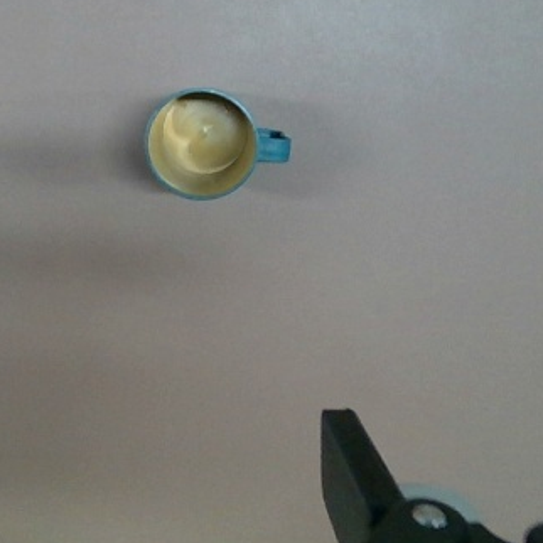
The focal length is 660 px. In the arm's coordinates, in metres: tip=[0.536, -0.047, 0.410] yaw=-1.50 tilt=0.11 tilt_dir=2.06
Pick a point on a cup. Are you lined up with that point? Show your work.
Cup: pixel (208, 145)
Spot straight below the gripper: (204, 179)
Gap right in the picture ≈ 0.003 m
Gap up in the picture ≈ 0.027 m
Picture right, in the arm's axes = (cos(yaw), sin(yaw)) = (cos(-1.50), sin(-1.50)) = (0.071, -0.997)
Picture up, in the arm's axes = (-sin(yaw), cos(yaw)) = (0.997, 0.071)
Move = gap right × picture right + gap up × picture up = 0.003 × (0.071, -0.997) + 0.027 × (0.997, 0.071) = (0.027, -0.001) m
New position = tip + move = (0.536, -0.047) + (0.027, -0.001) = (0.563, -0.048) m
Length of the move = √(0.027² + (-0.001)²) = 0.027 m
Lined up (within 0.02 m)? 0.027 ≥ 0.02, so no
